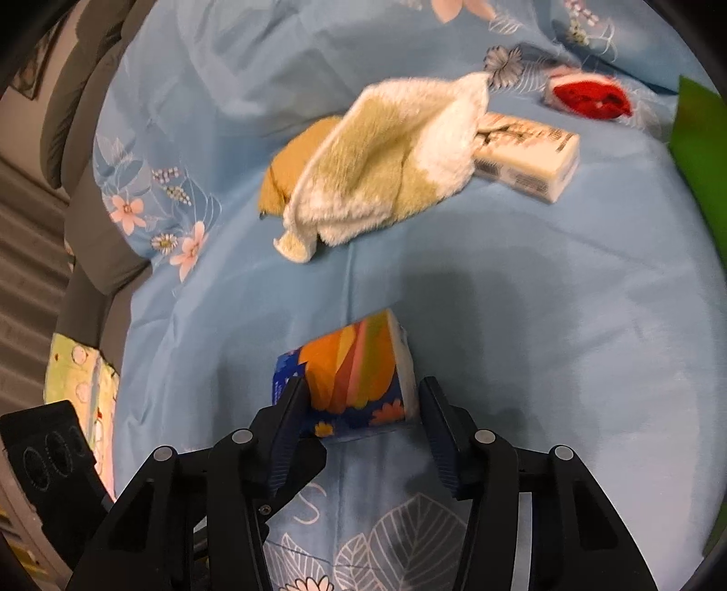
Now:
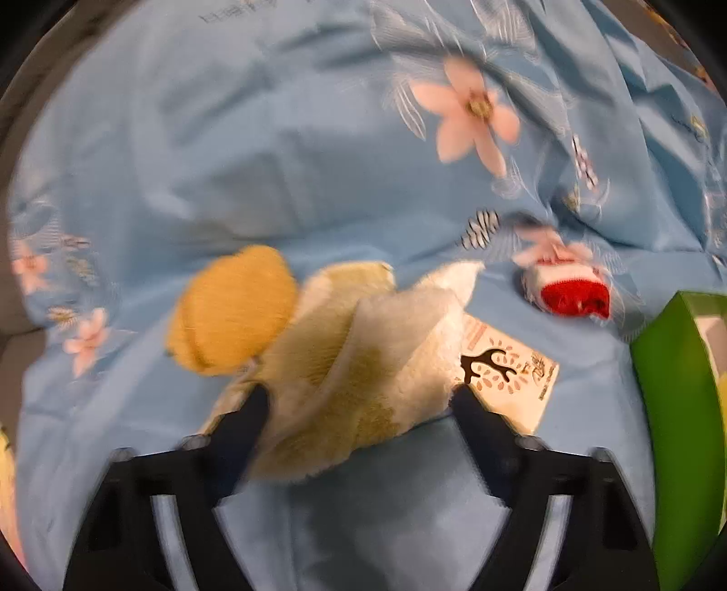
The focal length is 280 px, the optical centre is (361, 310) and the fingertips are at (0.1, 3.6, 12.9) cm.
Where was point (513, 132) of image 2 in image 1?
out of view
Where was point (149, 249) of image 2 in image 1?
[236, 152]
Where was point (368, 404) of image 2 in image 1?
[405, 168]
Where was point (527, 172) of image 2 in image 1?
[522, 14]
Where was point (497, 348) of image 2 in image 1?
[514, 123]
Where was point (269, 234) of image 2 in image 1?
[332, 110]
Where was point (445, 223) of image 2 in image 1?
[465, 65]
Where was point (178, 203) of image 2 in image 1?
[251, 105]
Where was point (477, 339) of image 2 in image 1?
[495, 121]
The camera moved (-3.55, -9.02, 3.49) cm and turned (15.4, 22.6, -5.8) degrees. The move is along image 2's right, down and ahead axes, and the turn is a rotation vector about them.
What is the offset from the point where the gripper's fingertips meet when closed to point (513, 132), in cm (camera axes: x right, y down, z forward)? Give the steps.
Same point in image 1: out of view, so can't triangulate
Depth ≈ 15.5 cm
Right of the camera ≈ 11.4 cm
Down from the camera ≈ -13.3 cm
From the fingertips = (right, down, depth) - fingertips = (11.4, -13.3, 15.5) - (0.1, 3.6, 12.9) = (11.3, -16.9, 2.6) cm
Would closing now pinch that exact spot? no
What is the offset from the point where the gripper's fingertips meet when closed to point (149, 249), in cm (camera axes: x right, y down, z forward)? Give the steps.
Same point in image 1: (236, 152)
Lens distortion: too large to triangulate
Depth ≈ 22.3 cm
Right of the camera ≈ -21.9 cm
Down from the camera ≈ -6.2 cm
From the fingertips = (right, down, depth) - fingertips = (-21.9, -6.2, 22.3) - (0.1, 3.6, 12.9) = (-22.0, -9.8, 9.4) cm
Would closing now pinch that exact spot? no
